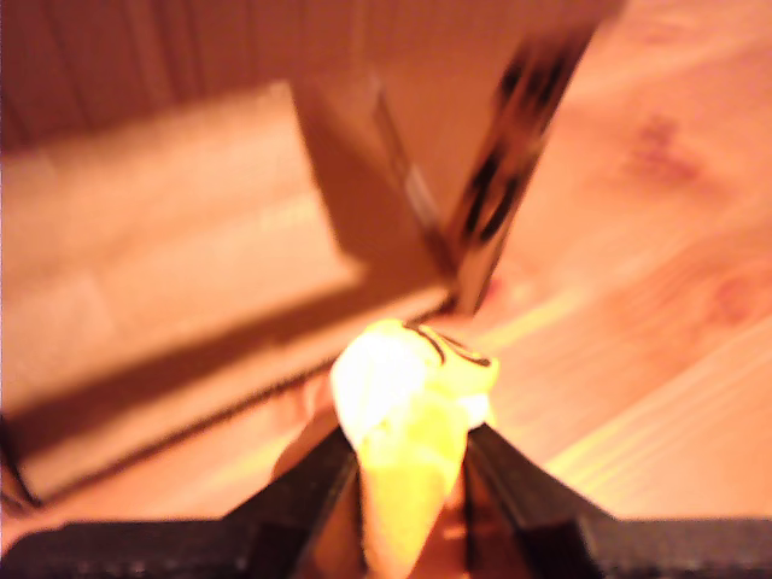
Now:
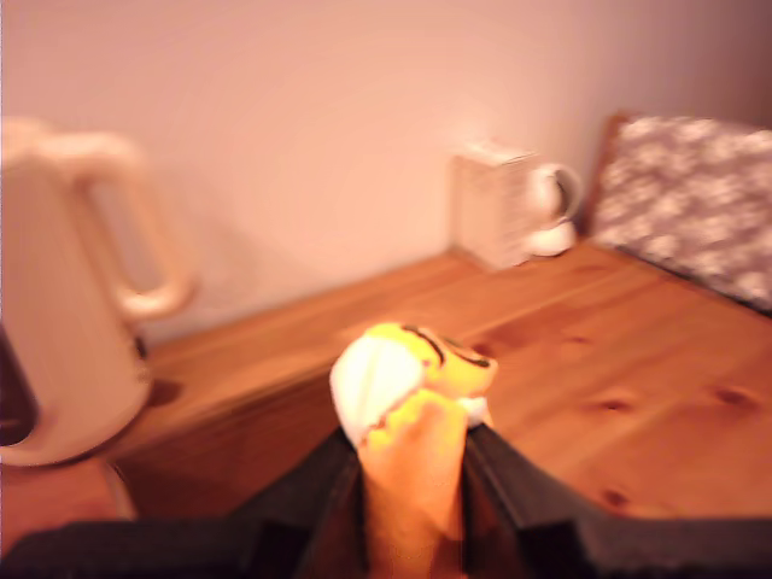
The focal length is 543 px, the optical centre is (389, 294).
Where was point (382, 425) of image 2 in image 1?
moved
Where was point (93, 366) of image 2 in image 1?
out of view
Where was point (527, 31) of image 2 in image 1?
out of view
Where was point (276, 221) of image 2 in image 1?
out of view
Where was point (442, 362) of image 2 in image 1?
moved
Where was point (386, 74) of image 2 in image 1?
out of view
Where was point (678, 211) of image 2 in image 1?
out of view
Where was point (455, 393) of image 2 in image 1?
moved
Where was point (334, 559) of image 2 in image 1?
on the gripper
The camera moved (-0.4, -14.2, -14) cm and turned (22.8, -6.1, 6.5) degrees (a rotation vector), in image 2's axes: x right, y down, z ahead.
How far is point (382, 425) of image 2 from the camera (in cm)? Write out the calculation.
In image 1: it moved, so can't triangulate
Depth ≈ 9.6 cm
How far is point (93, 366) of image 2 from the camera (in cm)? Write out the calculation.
In image 1: out of view, so can't triangulate
Depth ≈ 44.4 cm
